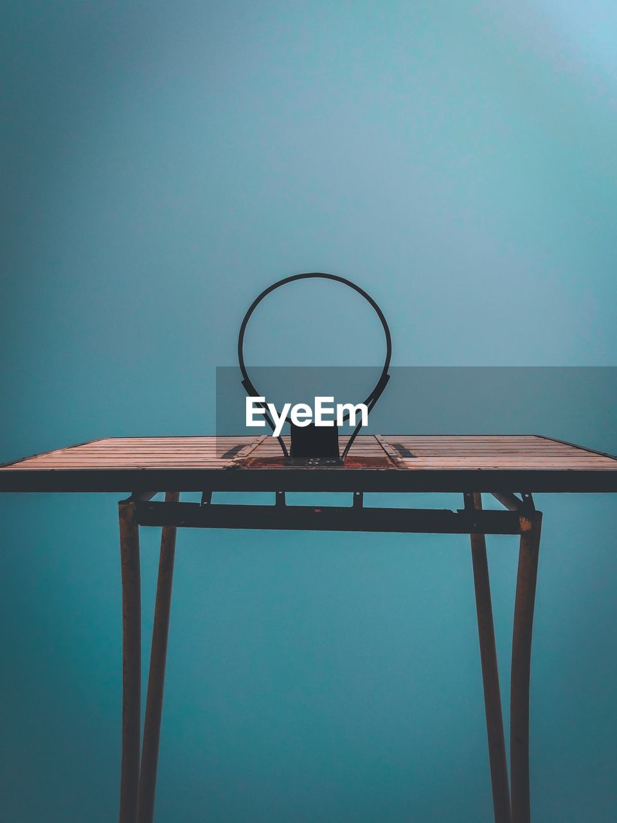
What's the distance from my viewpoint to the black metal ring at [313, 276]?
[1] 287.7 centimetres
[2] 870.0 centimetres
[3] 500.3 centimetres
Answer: 1
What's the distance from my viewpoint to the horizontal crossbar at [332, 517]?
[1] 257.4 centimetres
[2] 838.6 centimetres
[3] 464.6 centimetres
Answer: 1
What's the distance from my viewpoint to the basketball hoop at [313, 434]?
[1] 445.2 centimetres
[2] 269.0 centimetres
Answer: 2
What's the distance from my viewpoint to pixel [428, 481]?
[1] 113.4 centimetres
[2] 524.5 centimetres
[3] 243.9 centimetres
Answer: 3
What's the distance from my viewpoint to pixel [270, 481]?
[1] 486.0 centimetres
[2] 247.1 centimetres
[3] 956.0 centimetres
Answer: 2
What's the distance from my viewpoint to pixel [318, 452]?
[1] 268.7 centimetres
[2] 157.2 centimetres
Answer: 1
